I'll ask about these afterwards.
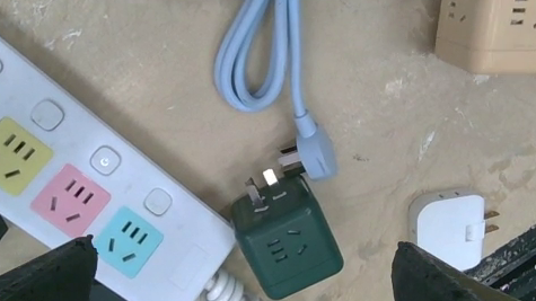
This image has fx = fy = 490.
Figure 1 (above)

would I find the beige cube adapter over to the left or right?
right
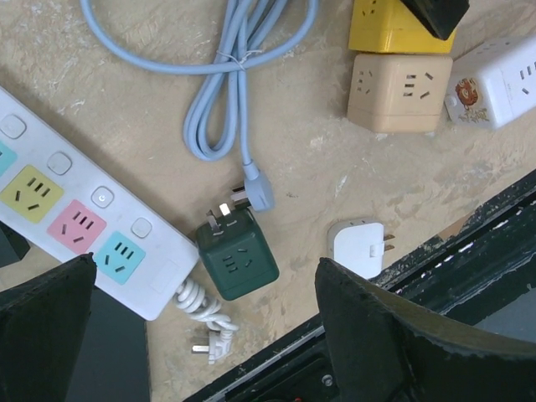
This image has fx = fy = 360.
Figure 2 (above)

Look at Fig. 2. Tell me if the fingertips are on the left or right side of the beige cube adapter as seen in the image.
left
